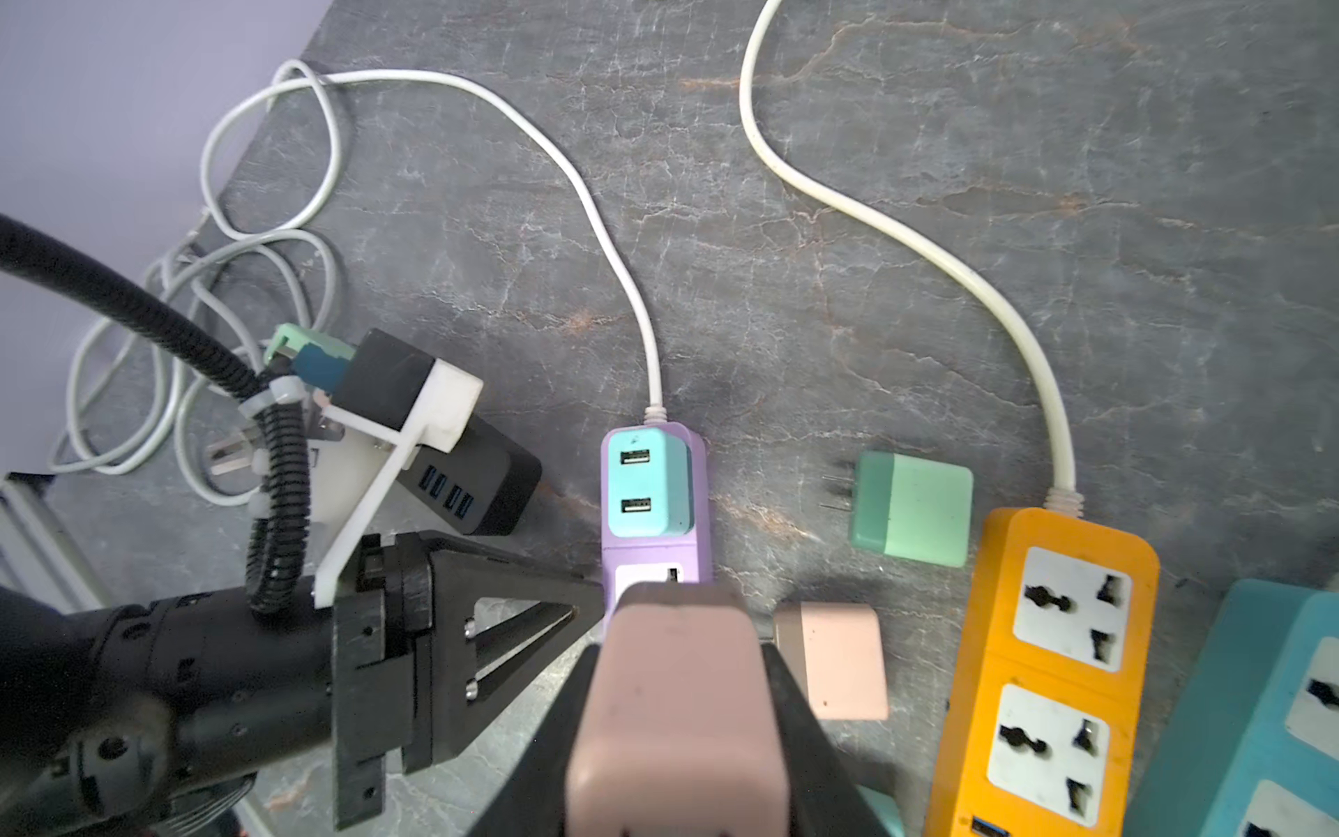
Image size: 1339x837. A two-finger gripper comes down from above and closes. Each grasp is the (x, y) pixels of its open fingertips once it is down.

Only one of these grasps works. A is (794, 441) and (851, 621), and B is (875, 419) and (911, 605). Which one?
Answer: B

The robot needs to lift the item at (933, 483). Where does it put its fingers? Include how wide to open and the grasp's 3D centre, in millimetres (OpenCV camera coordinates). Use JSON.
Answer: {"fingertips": [[898, 595], [906, 425]], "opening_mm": 74, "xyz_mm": [107, 46, 222]}

